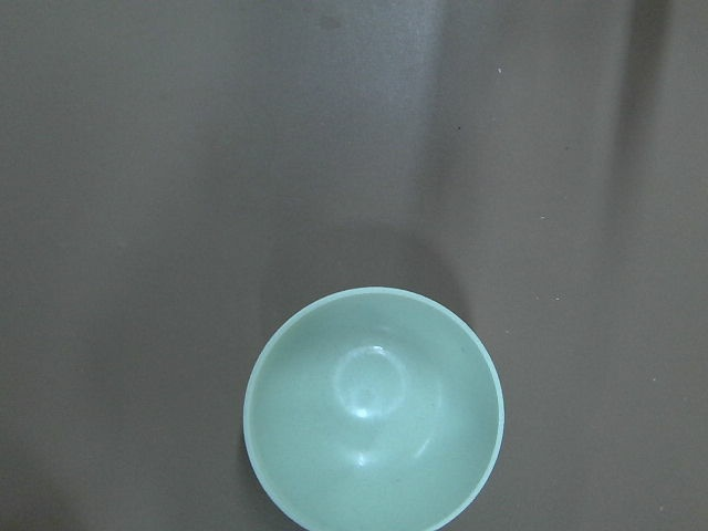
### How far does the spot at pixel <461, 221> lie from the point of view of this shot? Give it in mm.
approximately 323mm

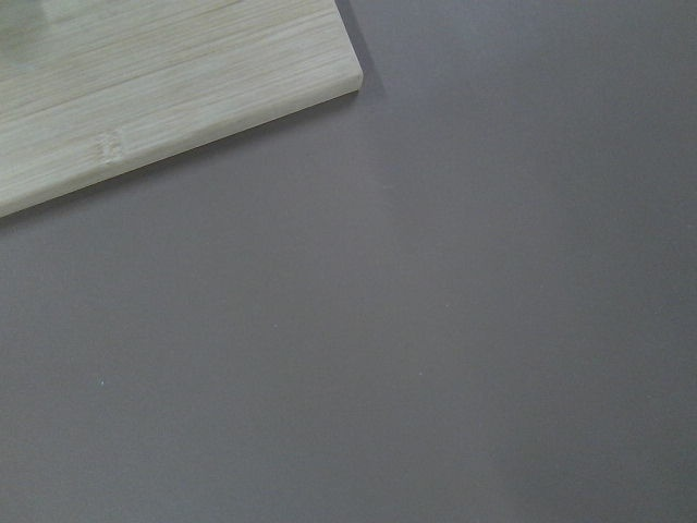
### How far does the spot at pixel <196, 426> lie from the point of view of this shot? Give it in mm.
approximately 284mm

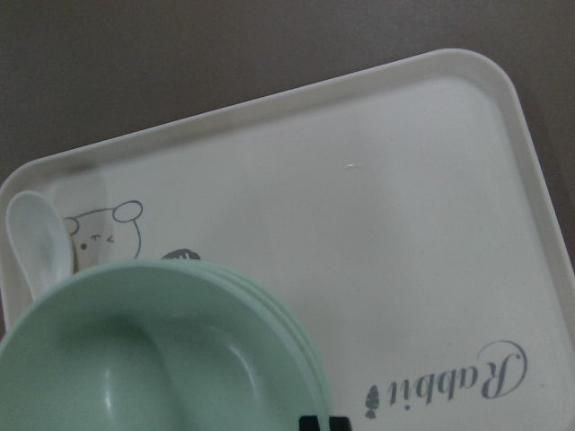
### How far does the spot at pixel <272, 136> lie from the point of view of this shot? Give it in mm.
approximately 245mm

